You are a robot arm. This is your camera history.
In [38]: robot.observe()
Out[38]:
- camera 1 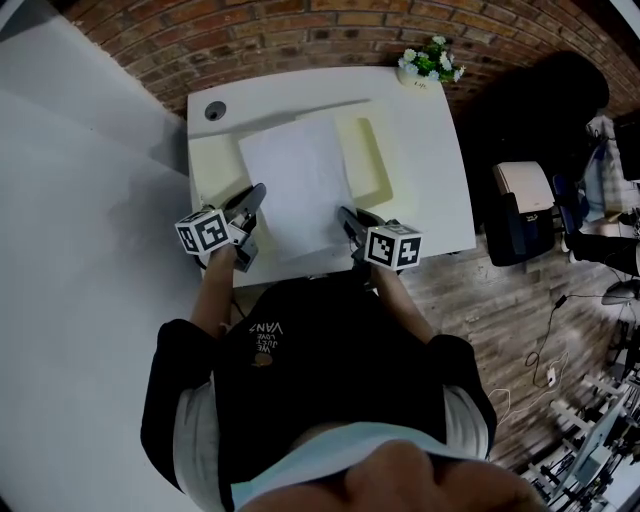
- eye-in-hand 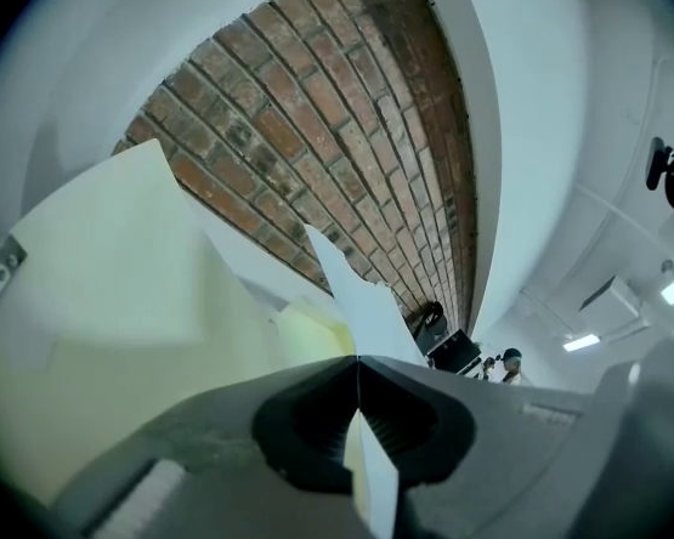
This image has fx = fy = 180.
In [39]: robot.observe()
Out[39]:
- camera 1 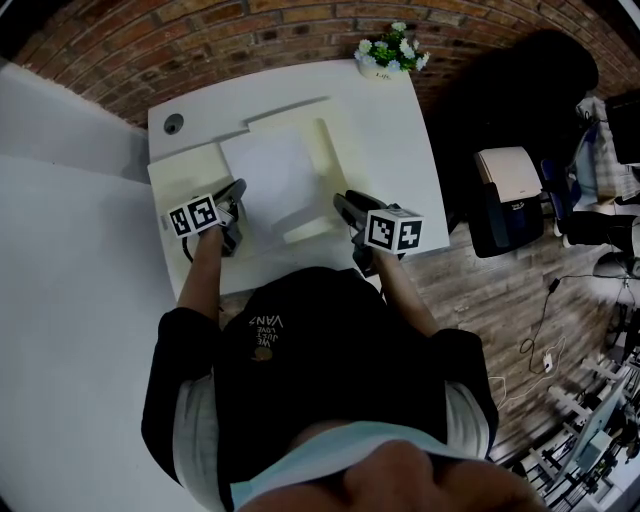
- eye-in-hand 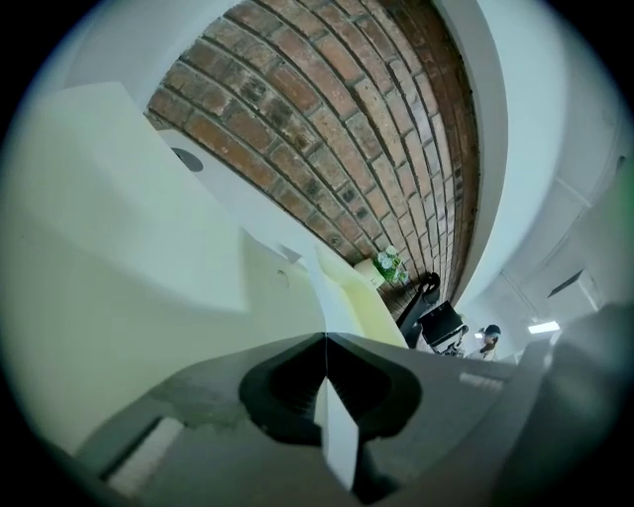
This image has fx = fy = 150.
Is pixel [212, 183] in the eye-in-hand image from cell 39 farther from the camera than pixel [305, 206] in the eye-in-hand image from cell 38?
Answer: no
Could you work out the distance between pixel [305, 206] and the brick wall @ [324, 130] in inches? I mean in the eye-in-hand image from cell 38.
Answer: about 6.8 inches
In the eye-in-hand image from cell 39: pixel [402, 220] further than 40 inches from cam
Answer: no
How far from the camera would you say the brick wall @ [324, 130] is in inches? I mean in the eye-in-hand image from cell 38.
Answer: about 12.5 inches
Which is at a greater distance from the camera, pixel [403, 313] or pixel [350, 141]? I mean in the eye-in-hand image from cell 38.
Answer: pixel [403, 313]
